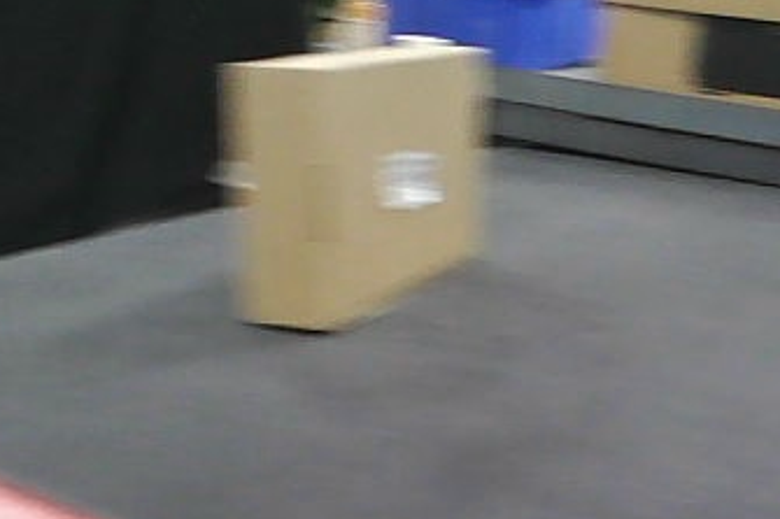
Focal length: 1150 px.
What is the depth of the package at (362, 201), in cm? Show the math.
Real span ≈ 15.6 cm
Edge pixels: (353, 51), (370, 314)
Span in pixels = √((370 - 353)² + (314 - 51)²) = 264 px
Distance from the camera = focal length · real span / span in pixels = 1150 · 15.6 / 264 = 68.0 cm
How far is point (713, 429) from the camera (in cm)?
59.0
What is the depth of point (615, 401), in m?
0.61
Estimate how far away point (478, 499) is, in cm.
48.9
